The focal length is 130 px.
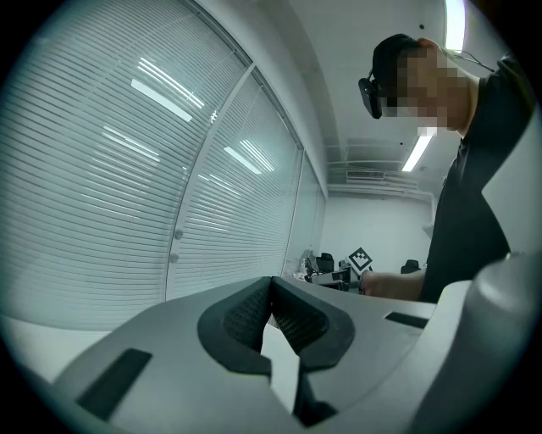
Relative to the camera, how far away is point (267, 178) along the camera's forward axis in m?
1.010

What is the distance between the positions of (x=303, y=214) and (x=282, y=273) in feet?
2.973

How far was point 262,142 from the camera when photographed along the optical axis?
2.957ft

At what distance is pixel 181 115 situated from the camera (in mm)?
391

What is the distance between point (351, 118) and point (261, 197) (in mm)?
2555

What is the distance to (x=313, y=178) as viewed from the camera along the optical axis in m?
2.248

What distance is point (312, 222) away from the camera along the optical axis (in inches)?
94.44

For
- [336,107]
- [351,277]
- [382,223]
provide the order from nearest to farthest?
1. [351,277]
2. [336,107]
3. [382,223]

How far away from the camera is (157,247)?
39.4 cm

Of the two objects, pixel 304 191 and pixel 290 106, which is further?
pixel 304 191

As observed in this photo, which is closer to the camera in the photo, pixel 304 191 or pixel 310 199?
pixel 304 191

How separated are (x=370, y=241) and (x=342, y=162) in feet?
7.712

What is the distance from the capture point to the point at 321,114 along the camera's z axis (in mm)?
2025

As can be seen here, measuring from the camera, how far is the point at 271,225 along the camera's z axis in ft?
3.741

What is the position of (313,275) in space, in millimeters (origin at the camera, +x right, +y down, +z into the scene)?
(127, 181, 356)

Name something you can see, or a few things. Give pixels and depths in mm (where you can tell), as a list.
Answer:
- small marker cube [360, 258]: 336 mm
- dark shirt [474, 212]

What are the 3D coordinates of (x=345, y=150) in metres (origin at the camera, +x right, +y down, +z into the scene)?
(1.821, -1.619, 2.691)

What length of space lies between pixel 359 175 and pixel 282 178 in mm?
2827
